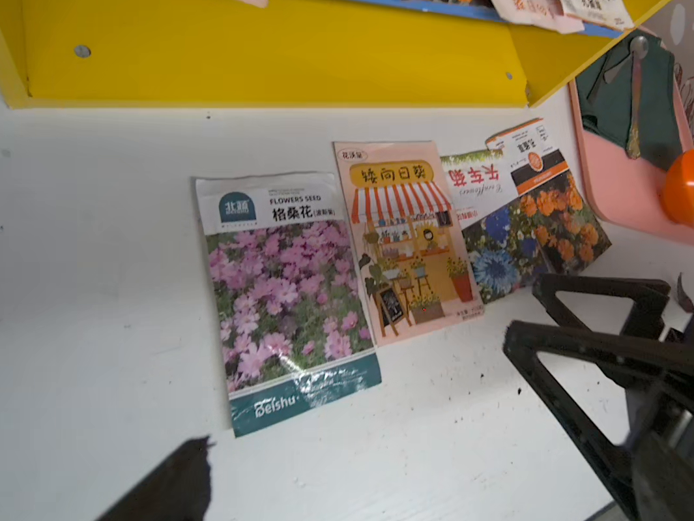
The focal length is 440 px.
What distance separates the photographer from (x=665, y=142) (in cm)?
60.1

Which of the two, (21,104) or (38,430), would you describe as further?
(21,104)

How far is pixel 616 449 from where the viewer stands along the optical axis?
17.2 centimetres

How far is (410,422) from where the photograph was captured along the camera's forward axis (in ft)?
1.205

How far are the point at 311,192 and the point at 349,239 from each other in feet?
0.163

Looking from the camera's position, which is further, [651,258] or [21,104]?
[651,258]

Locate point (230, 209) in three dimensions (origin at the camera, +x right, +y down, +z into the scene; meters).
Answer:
(-0.086, -0.039, 0.358)

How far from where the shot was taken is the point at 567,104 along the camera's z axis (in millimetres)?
543

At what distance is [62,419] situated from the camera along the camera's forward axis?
299 millimetres

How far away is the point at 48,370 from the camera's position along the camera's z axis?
0.990 ft

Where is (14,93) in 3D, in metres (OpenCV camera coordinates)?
(-0.208, -0.102, 0.312)

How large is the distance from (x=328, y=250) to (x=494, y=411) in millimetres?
201

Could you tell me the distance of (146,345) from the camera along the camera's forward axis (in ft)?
1.052

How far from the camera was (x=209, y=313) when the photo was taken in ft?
1.110

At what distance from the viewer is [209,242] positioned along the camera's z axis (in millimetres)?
347

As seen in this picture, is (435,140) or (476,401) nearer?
(476,401)

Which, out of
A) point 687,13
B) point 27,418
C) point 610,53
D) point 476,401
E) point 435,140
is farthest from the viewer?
point 687,13

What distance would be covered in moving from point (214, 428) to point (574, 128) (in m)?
0.517

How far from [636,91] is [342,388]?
0.622m

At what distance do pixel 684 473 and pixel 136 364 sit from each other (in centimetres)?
30.8

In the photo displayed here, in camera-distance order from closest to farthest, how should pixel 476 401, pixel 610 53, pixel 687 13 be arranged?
pixel 476 401, pixel 610 53, pixel 687 13

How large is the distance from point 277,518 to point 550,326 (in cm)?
22.8

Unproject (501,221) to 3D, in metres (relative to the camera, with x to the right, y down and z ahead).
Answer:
(0.166, -0.039, 0.448)
